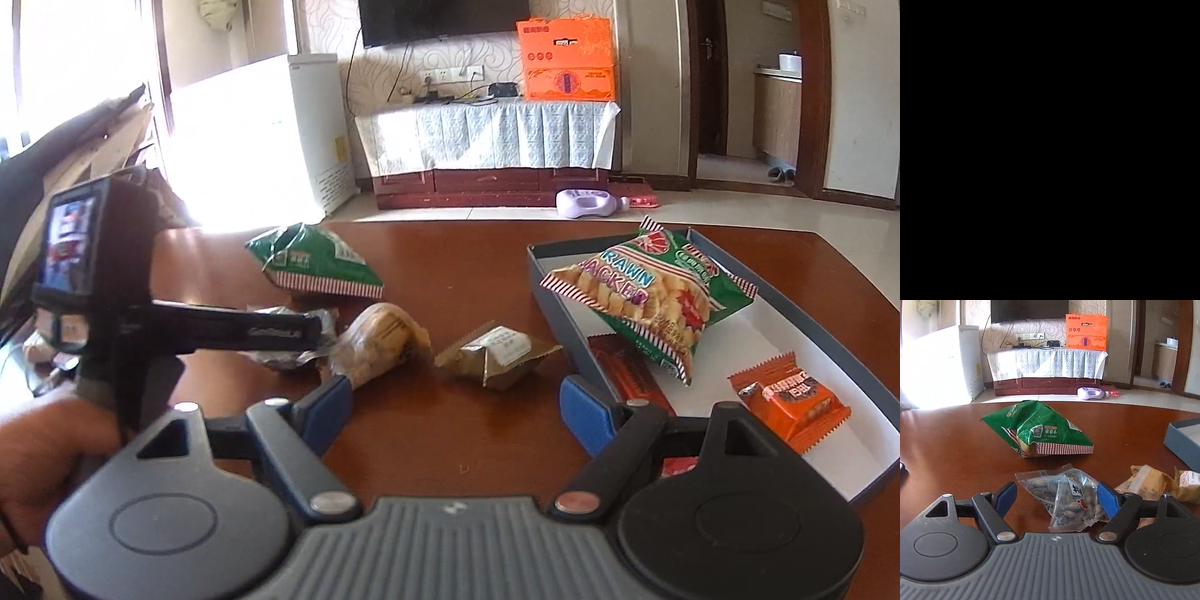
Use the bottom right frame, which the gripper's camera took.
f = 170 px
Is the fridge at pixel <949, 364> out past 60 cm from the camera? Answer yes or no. yes
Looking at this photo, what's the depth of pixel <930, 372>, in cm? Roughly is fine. I'd say 141 cm.
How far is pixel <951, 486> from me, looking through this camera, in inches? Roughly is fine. About 8 in from the camera.
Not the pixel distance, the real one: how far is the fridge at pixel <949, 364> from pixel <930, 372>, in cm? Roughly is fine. I get 30 cm.
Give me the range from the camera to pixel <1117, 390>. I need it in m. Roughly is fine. That's 1.81 m.
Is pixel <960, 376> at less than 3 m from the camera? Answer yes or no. yes
